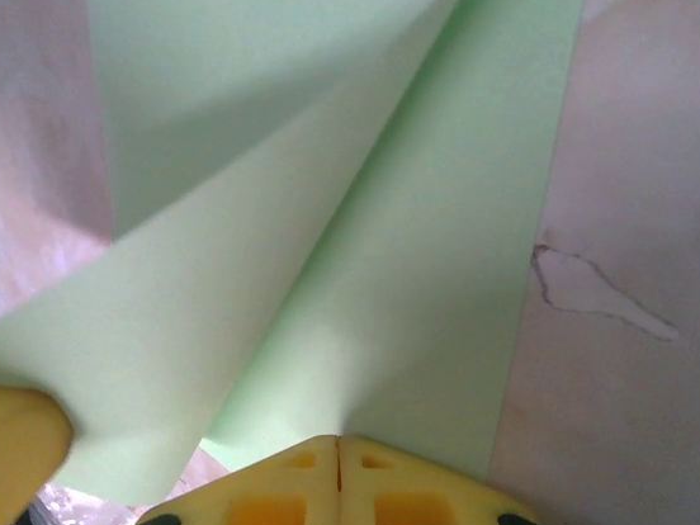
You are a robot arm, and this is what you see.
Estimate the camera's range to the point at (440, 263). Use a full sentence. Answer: The point at (440, 263) has a depth from the camera of 7 centimetres.
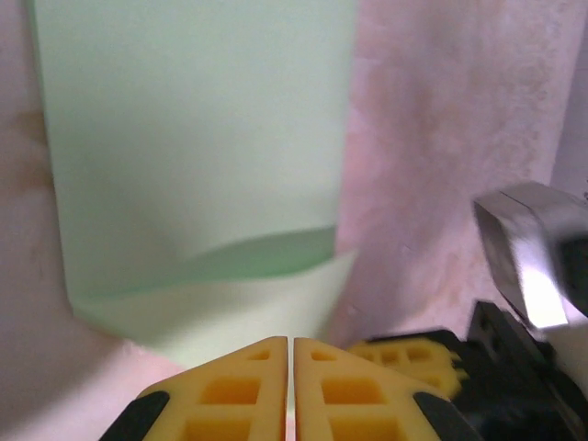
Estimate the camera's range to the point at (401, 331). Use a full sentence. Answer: The point at (401, 331) has a depth from the camera of 22 centimetres.
